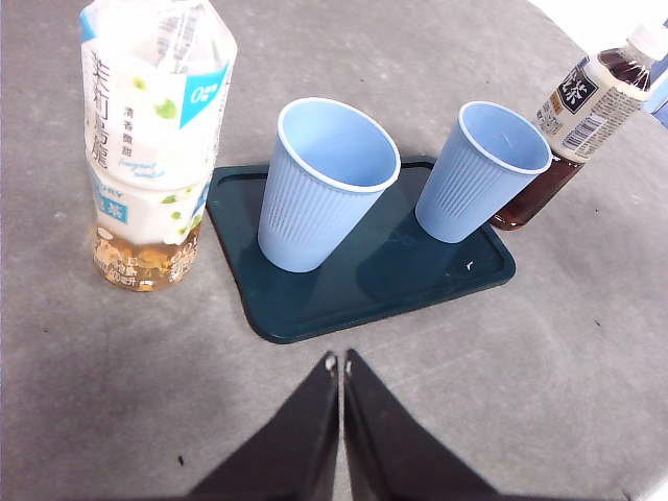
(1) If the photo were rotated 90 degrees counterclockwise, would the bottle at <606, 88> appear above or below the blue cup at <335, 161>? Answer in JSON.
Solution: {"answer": "above"}
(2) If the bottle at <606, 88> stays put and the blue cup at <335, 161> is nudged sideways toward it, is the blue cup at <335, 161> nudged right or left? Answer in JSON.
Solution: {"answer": "right"}
